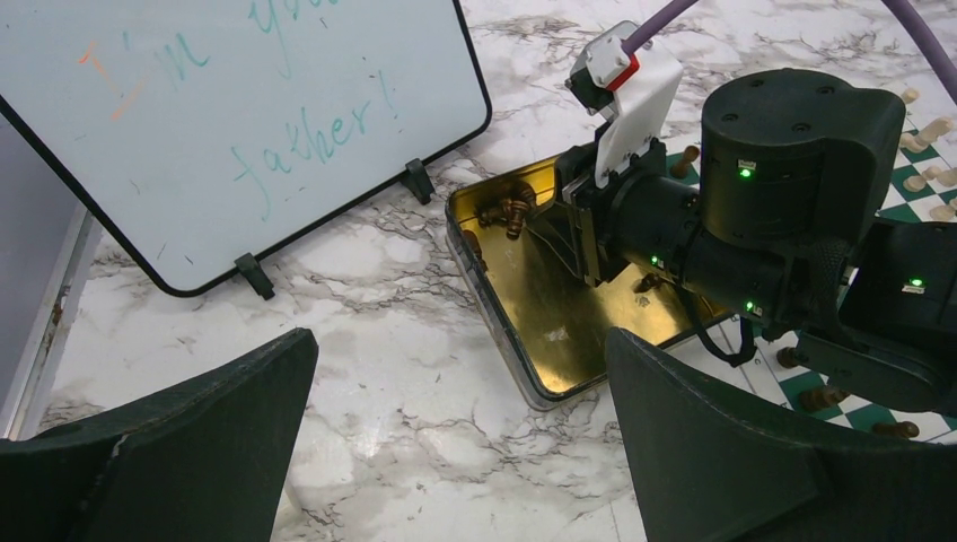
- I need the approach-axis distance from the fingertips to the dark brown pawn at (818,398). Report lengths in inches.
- 3.0 in
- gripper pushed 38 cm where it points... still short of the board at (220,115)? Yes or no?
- no
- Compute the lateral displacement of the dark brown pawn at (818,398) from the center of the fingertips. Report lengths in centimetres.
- 25.5 cm to the right
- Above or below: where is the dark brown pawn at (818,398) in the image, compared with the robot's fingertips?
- below
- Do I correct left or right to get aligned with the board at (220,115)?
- left
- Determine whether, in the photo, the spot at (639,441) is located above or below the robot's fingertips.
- below
